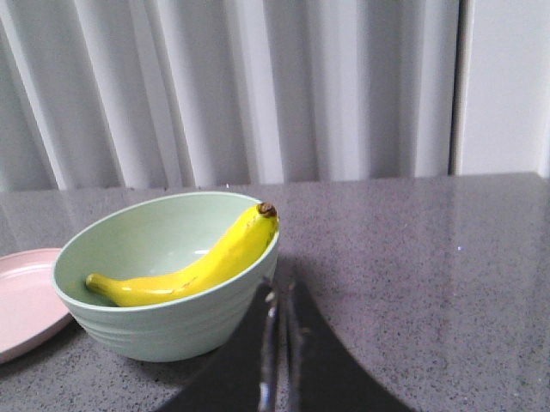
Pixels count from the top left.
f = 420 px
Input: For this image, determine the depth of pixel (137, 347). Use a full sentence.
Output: Pixel (137, 347) has a depth from the camera of 12.3 in.
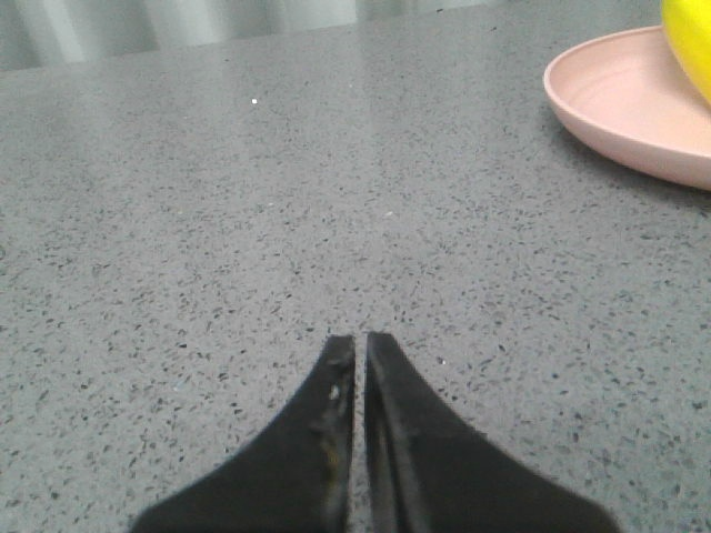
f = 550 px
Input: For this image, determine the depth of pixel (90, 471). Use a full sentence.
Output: Pixel (90, 471) has a depth from the camera of 6.2 in.
